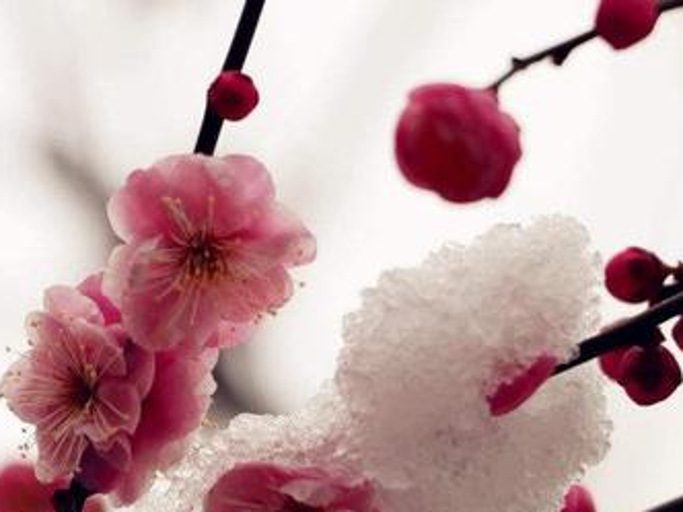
> Find the true width of the plum blossom @ (103, 395). Answer in inches. Round it.
1 inch.
> Checking: how far is the plum blossom @ (103, 395) from my camera right now? Answer in inches. Round it.
9 inches.
